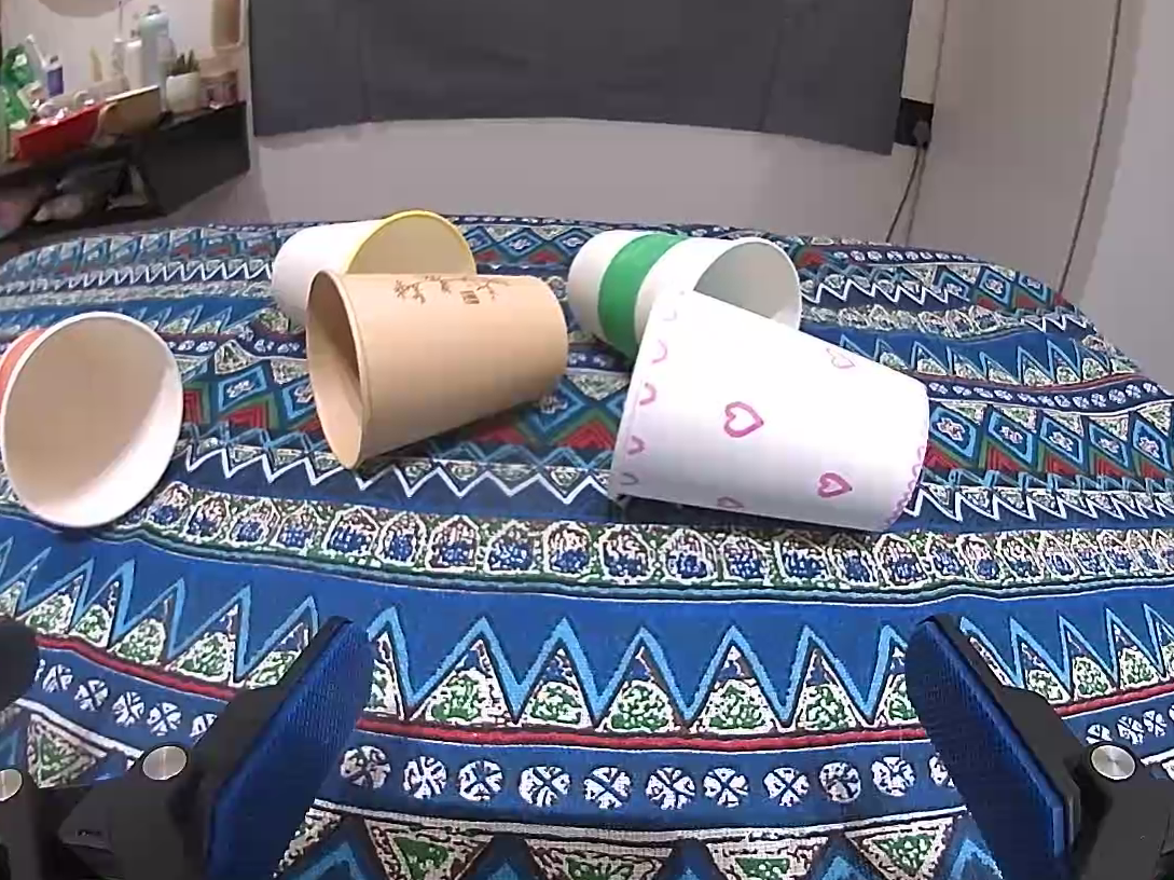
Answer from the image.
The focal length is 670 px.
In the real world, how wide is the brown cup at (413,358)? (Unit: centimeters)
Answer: Around 5.6 centimeters
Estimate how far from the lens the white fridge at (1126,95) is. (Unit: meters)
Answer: Around 0.538 meters
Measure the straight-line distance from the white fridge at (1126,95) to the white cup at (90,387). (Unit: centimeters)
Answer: Around 93.9 centimeters
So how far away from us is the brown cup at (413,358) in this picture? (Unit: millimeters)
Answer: Around 205 millimeters
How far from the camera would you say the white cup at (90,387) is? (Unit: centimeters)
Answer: Around 17.7 centimeters
